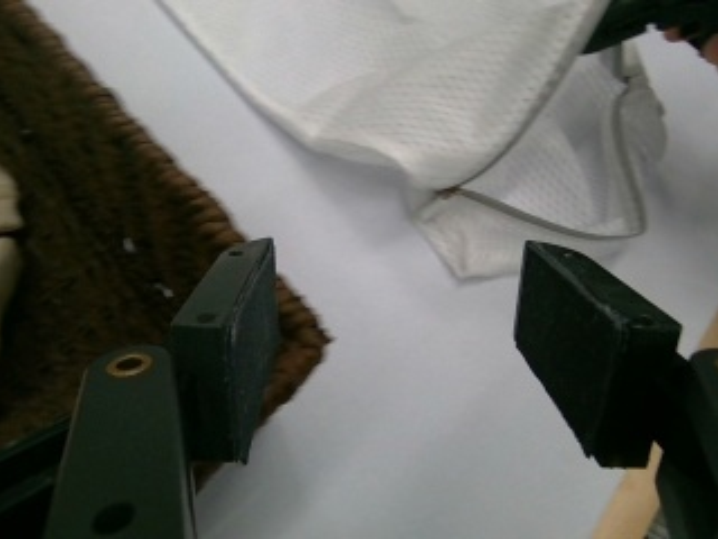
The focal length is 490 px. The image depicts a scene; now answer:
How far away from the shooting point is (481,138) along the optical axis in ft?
0.886

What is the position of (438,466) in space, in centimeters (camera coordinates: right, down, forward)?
(4.0, 9.9, 24.6)

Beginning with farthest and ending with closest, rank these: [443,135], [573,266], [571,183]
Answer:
[571,183]
[443,135]
[573,266]

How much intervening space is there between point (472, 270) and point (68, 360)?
22.2cm

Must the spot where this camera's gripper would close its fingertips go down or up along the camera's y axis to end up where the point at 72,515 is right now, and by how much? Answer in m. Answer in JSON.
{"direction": "down", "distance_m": 0.017}

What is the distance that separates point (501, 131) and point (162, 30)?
22.5cm

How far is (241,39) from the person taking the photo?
1.059 feet

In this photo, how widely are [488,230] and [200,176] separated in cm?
18.2

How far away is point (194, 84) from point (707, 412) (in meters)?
0.310

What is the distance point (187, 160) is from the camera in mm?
277

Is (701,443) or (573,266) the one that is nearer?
(701,443)

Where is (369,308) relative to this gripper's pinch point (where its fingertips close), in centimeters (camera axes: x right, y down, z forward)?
(-0.3, 1.5, 15.8)

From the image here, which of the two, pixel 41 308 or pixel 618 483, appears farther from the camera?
pixel 618 483

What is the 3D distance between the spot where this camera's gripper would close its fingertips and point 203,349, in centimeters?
5.3

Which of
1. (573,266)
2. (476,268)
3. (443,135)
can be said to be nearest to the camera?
(573,266)

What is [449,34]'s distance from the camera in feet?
1.276

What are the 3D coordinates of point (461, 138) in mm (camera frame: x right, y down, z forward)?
(56, -73, 269)

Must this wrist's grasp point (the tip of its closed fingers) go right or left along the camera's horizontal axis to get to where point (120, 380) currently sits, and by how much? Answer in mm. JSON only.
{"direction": "left", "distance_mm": 40}

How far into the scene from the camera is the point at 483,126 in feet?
0.889

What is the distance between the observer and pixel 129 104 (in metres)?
0.281

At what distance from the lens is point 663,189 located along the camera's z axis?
0.387 m

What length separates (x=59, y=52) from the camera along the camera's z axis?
149 millimetres

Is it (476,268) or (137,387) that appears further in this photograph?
(476,268)

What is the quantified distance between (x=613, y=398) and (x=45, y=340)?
0.228 metres

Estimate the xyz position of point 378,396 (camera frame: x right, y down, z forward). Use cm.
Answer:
(1.0, 6.6, 25.1)

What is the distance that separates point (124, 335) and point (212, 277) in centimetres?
16.4

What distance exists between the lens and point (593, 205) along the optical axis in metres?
0.356
